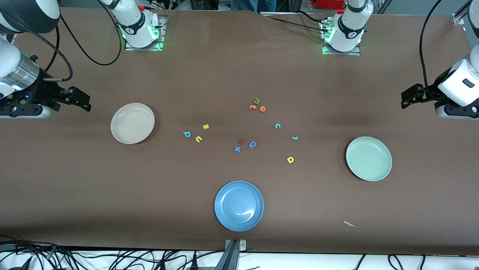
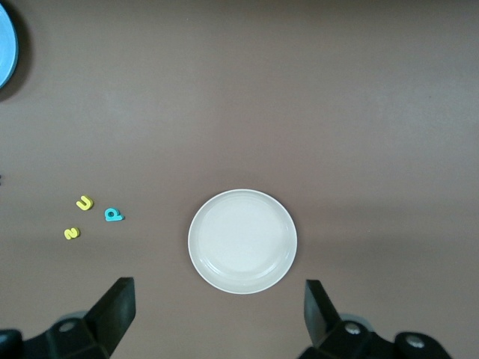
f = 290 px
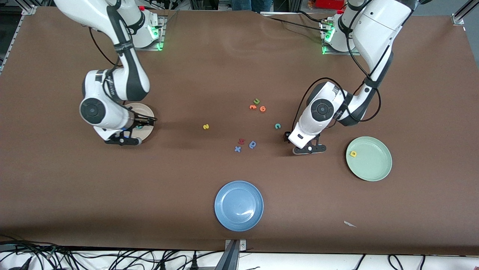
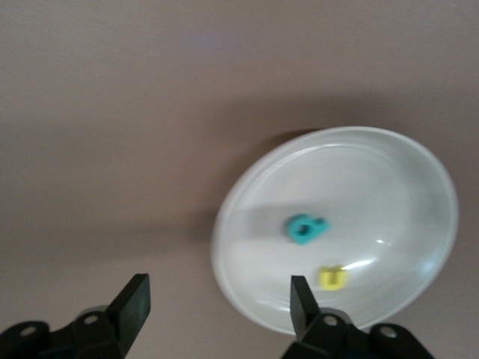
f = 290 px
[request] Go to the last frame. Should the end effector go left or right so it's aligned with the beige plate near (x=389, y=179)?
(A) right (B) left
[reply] A
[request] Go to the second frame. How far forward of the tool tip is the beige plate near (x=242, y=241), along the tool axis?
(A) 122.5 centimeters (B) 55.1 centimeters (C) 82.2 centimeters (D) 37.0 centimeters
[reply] D
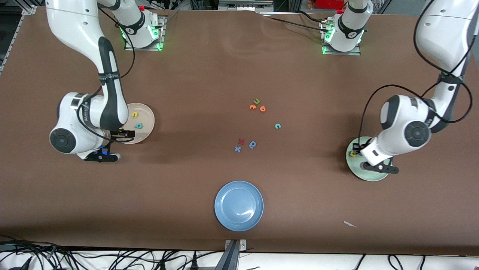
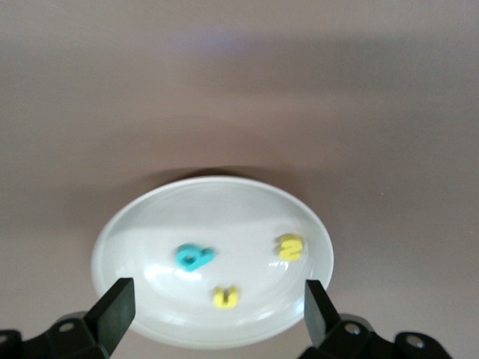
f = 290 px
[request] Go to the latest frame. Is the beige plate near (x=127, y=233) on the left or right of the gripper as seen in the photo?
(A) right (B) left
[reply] B
